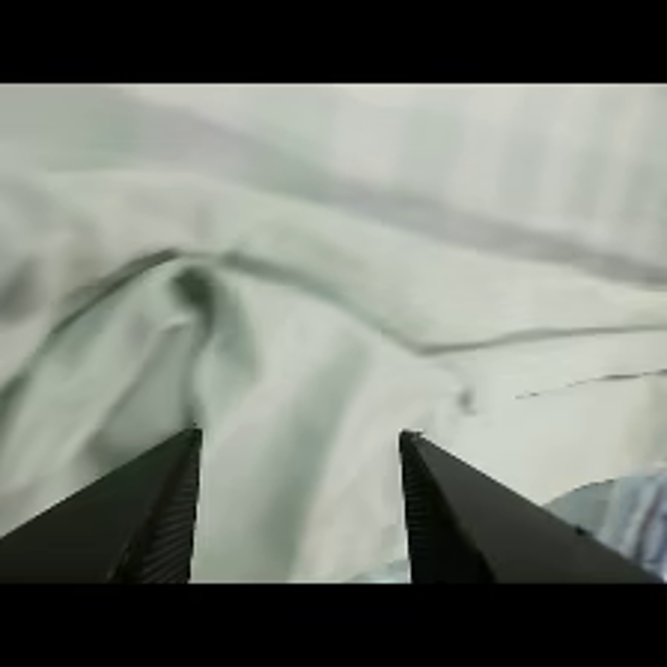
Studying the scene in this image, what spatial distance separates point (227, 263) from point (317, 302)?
0.046 m

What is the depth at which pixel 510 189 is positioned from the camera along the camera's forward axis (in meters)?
0.345

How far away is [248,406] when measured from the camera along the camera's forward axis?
25.8cm

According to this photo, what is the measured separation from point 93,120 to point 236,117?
48 millimetres

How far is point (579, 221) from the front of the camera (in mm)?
407

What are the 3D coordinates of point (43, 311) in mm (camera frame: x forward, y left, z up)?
(196, 73, 9)

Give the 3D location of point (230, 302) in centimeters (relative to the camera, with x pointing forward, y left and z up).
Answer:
(23.9, 2.7, 1.4)

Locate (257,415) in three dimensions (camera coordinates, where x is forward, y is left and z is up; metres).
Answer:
(0.262, 0.020, -0.026)

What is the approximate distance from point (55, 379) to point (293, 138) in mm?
110

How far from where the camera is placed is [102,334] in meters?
0.210

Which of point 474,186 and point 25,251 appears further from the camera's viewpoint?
point 474,186

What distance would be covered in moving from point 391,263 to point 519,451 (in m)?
0.191

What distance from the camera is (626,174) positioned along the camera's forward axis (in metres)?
0.430

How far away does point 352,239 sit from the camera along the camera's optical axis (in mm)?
276

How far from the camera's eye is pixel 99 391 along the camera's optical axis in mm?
215

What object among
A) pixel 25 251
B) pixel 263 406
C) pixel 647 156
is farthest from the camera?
pixel 647 156

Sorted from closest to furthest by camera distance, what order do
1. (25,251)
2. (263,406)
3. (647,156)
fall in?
(25,251)
(263,406)
(647,156)

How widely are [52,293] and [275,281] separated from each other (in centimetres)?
8.3

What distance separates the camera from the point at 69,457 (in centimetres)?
21.5

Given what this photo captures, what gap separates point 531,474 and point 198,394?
28.9 centimetres

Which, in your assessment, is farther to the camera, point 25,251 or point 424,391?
point 424,391

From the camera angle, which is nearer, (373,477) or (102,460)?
(102,460)

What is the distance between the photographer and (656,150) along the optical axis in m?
0.449
